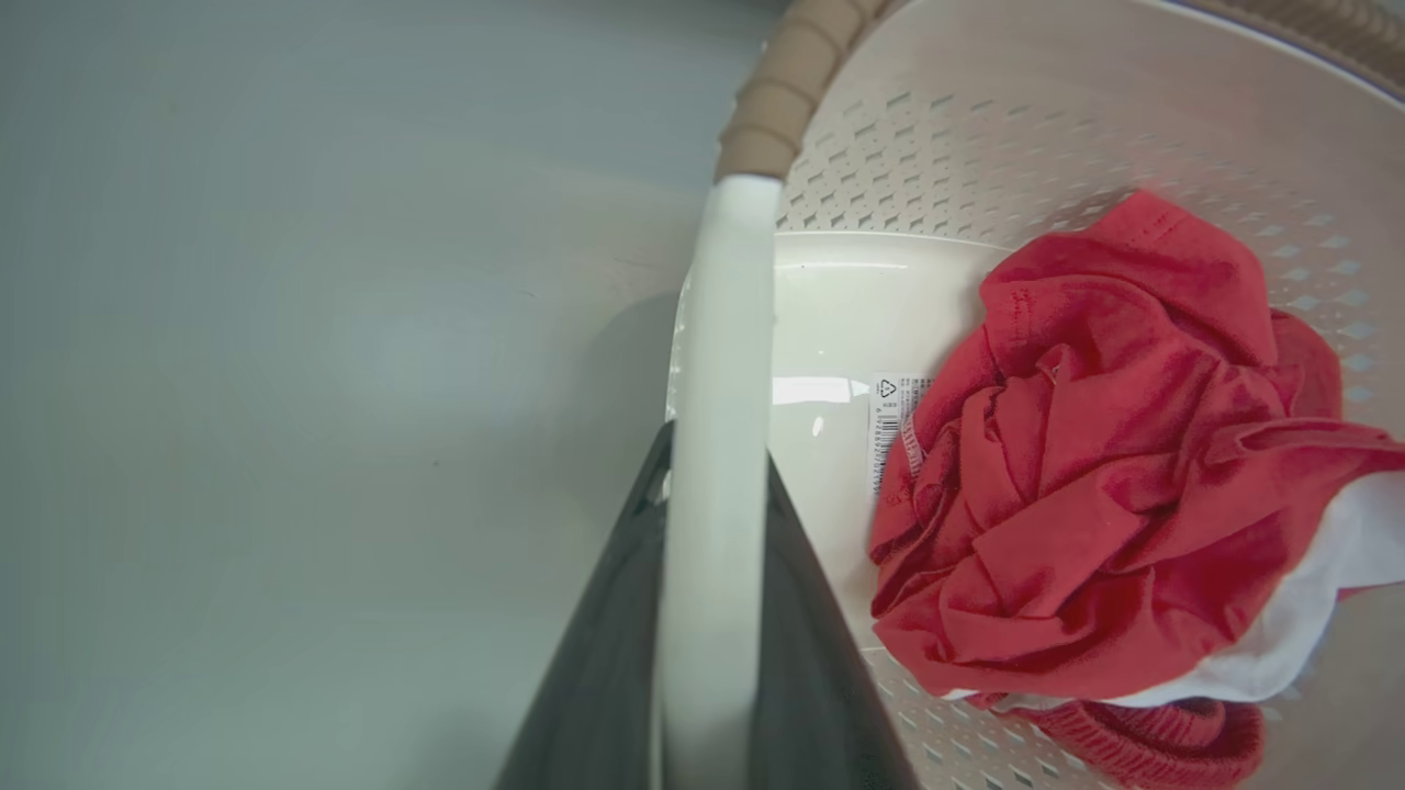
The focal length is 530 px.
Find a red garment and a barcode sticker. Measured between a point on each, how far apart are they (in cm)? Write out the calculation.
Red garment: pixel (1094, 528), depth ≈ 16.1 cm
Barcode sticker: pixel (895, 393), depth ≈ 21.6 cm
Offset across the image ≈ 6.2 cm
Depth offset = 21.6 - 16.1 = 5.5 cm
Straight-line distance = sqrt(offset across the image^2 + depth offset^2) = sqrt(6.2^2 + 5.5^2) = 8.3 cm
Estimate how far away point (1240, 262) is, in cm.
16.8
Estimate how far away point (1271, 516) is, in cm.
15.2
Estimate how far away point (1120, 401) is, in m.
0.171
